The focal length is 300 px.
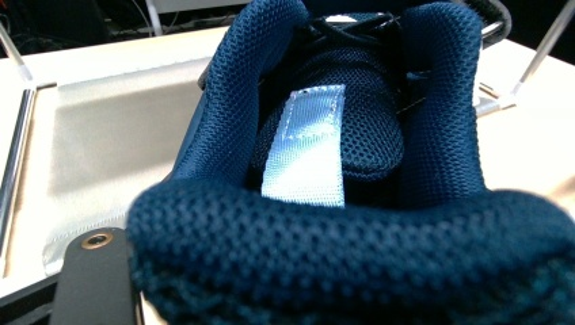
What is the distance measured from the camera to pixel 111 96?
318mm

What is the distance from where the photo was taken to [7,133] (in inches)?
10.65

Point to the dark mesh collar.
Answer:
(339,259)

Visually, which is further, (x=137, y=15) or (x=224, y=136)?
(x=137, y=15)

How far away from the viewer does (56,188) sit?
225mm

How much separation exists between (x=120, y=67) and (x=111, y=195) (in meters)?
0.219

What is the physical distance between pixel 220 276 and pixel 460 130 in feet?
0.190

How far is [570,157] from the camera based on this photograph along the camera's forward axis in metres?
0.279

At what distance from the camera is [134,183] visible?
0.229 m

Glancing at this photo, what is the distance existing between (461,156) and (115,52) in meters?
0.453

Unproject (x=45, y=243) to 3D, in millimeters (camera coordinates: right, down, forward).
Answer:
(-158, 52, 190)

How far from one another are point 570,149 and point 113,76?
498 millimetres

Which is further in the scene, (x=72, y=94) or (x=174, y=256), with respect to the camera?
(x=72, y=94)

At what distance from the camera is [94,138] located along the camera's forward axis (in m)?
0.268

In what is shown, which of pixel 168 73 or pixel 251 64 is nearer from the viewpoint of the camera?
pixel 251 64

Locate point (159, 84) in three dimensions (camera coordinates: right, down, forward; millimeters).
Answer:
(-148, -90, 338)

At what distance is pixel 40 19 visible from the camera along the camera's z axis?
124.5 cm

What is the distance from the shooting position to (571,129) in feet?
1.022
